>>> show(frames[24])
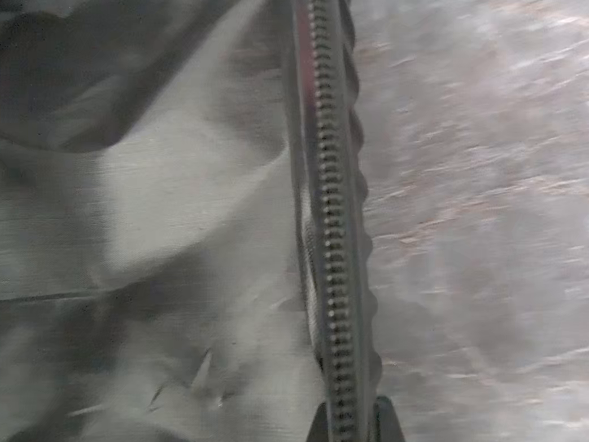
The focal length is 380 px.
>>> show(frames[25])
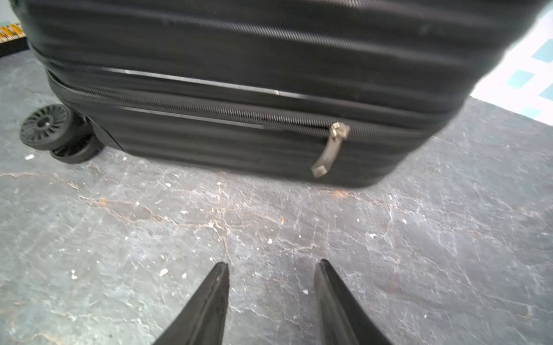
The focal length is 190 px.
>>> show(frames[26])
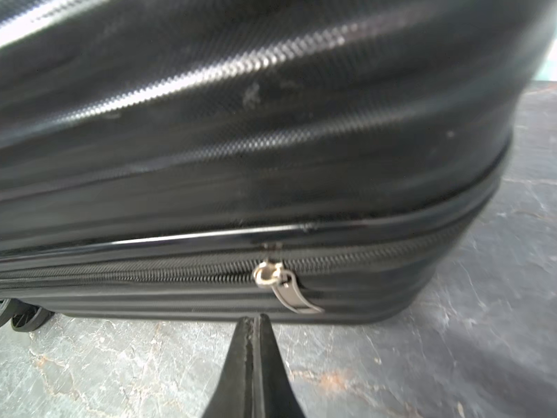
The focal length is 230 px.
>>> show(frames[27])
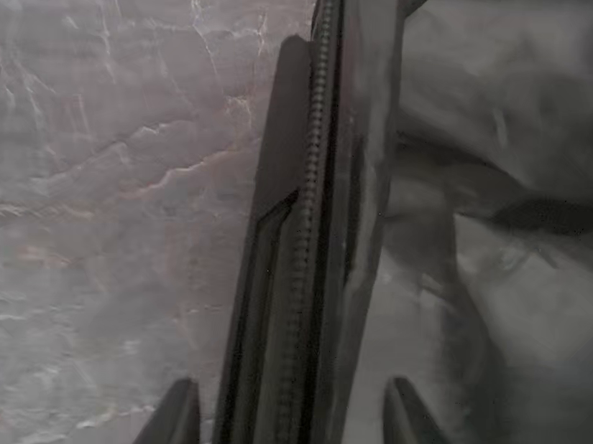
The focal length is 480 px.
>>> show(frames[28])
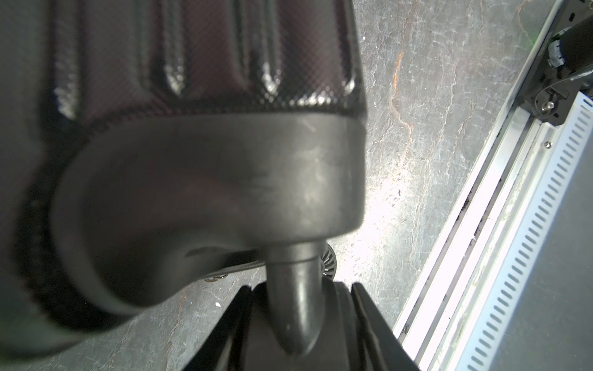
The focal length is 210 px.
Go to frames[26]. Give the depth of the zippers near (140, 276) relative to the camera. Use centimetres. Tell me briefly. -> The depth is 10.8 centimetres.
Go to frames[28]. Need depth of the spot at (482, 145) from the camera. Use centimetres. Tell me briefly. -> Estimated at 29.3 centimetres.
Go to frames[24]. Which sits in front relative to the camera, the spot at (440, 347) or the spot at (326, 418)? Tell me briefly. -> That's the spot at (326, 418).
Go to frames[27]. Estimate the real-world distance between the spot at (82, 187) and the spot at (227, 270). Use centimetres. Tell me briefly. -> That's roughly 6.9 centimetres.
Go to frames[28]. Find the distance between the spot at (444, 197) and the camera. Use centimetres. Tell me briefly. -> Roughly 28.2 centimetres.
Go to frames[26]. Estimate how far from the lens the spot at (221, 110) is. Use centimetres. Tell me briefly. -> Depth: 5.4 centimetres.
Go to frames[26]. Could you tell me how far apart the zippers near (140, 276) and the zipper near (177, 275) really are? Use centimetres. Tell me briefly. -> Just about 2.2 centimetres.
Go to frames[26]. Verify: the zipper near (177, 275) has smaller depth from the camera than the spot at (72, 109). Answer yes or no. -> No.
